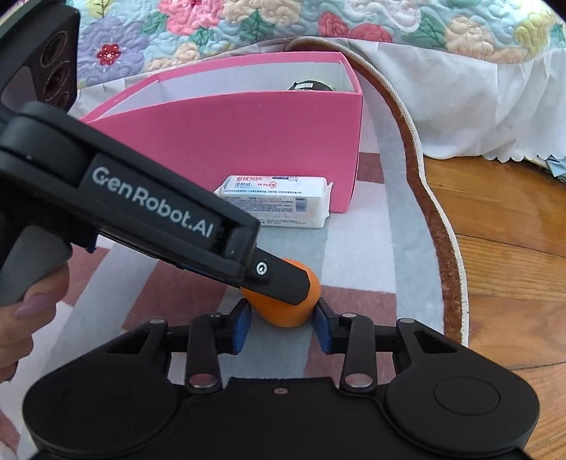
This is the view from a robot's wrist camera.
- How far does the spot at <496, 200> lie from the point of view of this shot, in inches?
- I'd say 9.8 inches.
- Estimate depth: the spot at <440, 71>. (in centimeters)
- About 22.4 centimeters from the camera.
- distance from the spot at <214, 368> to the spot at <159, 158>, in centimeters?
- They're about 20.1 centimeters apart.
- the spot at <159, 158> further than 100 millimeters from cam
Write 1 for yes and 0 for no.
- 1
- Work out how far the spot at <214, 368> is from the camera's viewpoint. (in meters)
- 0.063 meters.
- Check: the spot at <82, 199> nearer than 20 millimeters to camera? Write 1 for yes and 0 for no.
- 0
